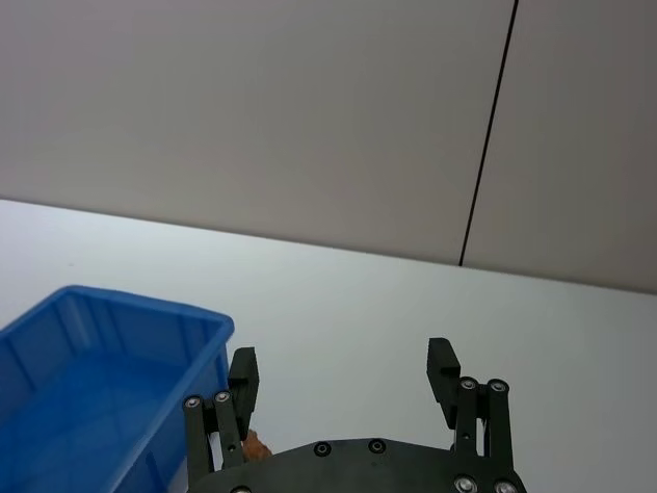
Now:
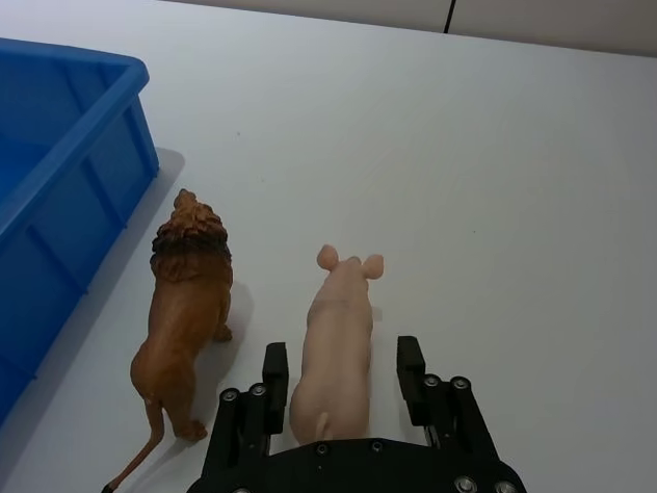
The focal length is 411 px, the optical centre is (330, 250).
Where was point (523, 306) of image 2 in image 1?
out of view
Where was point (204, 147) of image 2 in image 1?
[264, 366]
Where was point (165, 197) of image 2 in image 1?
hidden
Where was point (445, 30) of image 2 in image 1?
[460, 263]
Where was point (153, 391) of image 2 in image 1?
out of view
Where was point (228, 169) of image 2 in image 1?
[280, 387]
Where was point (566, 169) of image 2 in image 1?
[558, 400]
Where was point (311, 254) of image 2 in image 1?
hidden
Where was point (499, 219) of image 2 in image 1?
hidden
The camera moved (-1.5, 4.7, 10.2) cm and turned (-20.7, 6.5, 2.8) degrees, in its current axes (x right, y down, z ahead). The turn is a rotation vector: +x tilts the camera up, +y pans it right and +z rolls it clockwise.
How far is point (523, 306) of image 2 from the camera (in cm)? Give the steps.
In image 1: out of view, so can't triangulate
Depth ≈ 23.7 cm
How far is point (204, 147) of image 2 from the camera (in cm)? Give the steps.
In image 1: (264, 366)
Lens distortion: small
Corrected for the turn = (264, 366) rotated by (20.7, -6.5, -2.8) degrees = (220, 219)
Shift in y = 219 - 147 = 72 px
Pixels from centre = 219 - 250 = -31 px
Depth = (focal length × move down - pixels from centre × move ahead) / shift = (411 × 4.7 - (-31) × 10.2) / 72 = (1931.7 - (-316.2)) / 72 = 2247.9 / 72 = 31.2 cm
